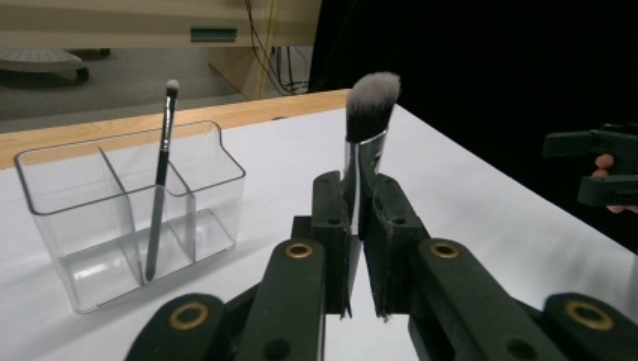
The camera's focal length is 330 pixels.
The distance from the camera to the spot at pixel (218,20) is 1401 mm.
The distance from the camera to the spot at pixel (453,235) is 387 mm.
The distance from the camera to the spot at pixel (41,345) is 209 mm.
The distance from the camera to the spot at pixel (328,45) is 1478 mm.
